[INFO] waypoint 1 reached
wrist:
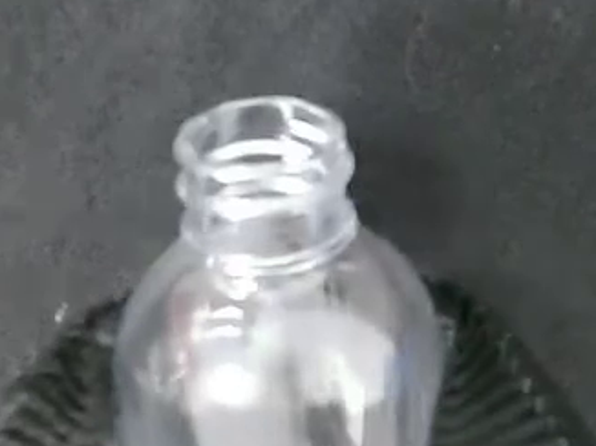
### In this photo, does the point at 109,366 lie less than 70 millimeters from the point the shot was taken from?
No.

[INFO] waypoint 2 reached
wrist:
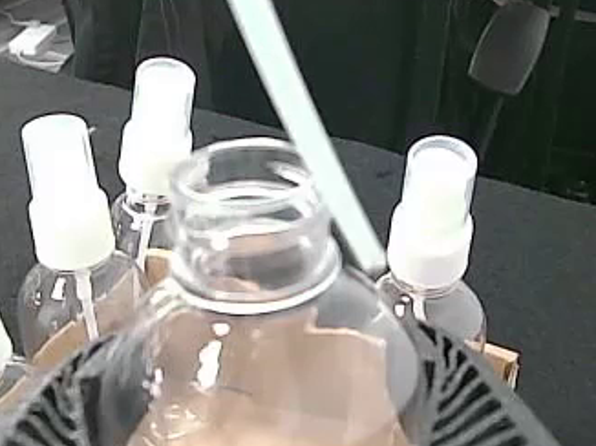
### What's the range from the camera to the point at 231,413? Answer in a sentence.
The scene depth at the point at 231,413 is 107 millimeters.

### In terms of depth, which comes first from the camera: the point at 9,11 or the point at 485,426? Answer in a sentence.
Of the point at 9,11 and the point at 485,426, the camera is closer to the point at 485,426.

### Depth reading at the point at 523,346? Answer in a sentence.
The point at 523,346 appears at a camera distance of 347 millimeters.

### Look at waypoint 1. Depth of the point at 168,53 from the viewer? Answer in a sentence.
The estimated depth of the point at 168,53 from the camera is 115 millimeters.

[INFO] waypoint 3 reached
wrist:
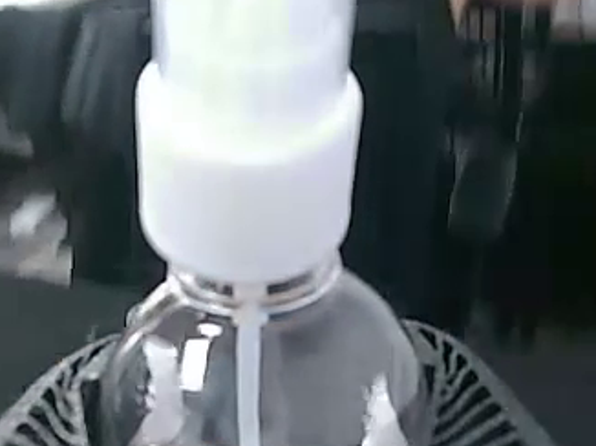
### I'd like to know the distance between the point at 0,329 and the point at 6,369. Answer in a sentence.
The 3D distance between the point at 0,329 and the point at 6,369 comes to 46 millimeters.

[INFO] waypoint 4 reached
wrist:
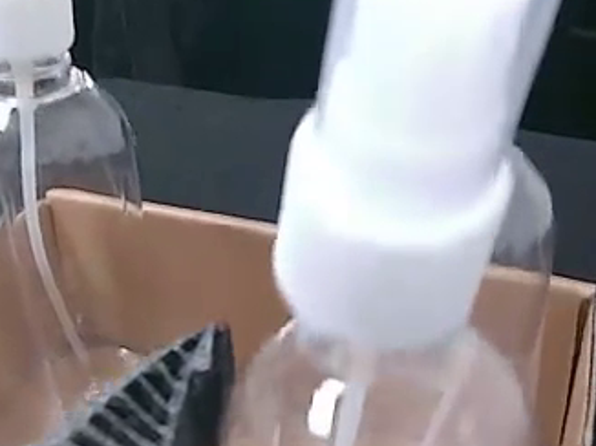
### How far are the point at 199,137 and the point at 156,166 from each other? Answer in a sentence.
The point at 199,137 and the point at 156,166 sit about 29 millimeters from each other.

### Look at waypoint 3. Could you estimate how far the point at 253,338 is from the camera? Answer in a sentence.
From where the picture was taken, the point at 253,338 is about 106 millimeters away.

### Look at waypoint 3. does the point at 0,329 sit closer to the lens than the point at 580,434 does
No.

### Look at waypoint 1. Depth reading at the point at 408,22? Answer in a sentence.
The estimated depth of the point at 408,22 from the camera is 108 millimeters.

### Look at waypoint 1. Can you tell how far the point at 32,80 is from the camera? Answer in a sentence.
The distance between the lens and the point at 32,80 is 120 millimeters.

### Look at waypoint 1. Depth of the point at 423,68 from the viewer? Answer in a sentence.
From where the picture was taken, the point at 423,68 is about 111 millimeters away.

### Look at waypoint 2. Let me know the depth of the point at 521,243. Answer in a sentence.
Relative to the camera, the point at 521,243 sits at a depth of 400 millimeters.

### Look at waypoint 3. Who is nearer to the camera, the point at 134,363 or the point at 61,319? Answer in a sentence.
Between the point at 61,319 and the point at 134,363, the nearer to the camera turns out to be the point at 134,363.

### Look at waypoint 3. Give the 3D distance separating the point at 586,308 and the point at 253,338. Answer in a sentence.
The Euclidean distance from the point at 586,308 to the point at 253,338 measures 1546 millimeters.

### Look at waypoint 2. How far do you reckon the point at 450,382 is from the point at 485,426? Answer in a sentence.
The distance separating the point at 450,382 and the point at 485,426 is roughly 10 millimeters.

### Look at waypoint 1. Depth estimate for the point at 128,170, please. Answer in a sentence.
Judging by eye, the point at 128,170 is 127 millimeters from the camera.

